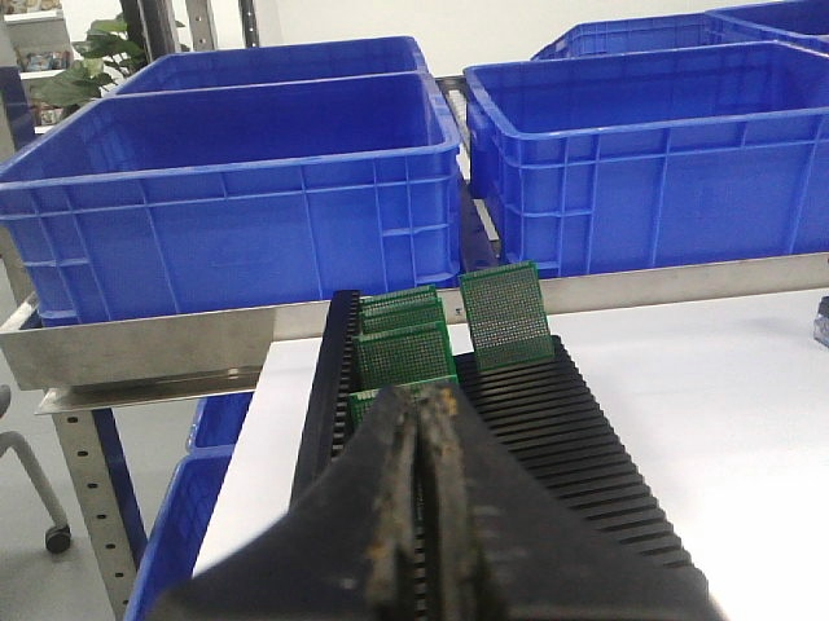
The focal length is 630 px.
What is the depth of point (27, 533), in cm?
147.1
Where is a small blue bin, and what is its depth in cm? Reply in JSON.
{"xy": [393, 54], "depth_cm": 108.8}
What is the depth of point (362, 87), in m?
0.816
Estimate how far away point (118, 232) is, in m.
0.570
